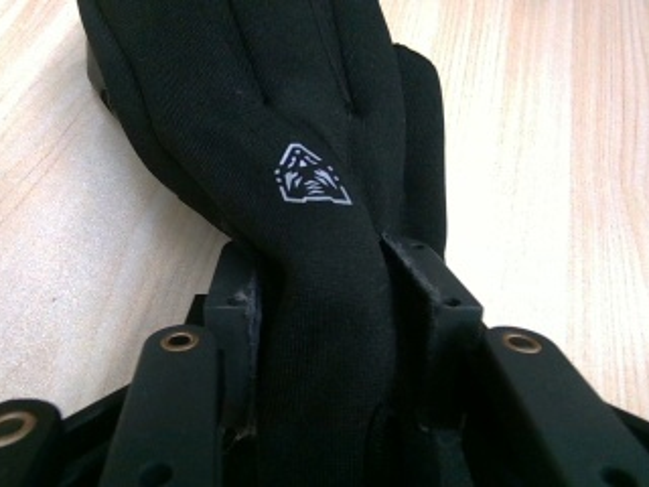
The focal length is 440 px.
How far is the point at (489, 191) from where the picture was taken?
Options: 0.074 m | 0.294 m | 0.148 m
0.148 m
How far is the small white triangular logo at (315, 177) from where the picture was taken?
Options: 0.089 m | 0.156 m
0.089 m
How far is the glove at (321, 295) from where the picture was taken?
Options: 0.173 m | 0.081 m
0.081 m
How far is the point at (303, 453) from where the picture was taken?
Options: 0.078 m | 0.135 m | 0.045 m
0.078 m
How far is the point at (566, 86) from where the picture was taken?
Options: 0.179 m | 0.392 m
0.179 m
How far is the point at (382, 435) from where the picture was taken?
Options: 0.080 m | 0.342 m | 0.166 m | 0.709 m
0.080 m
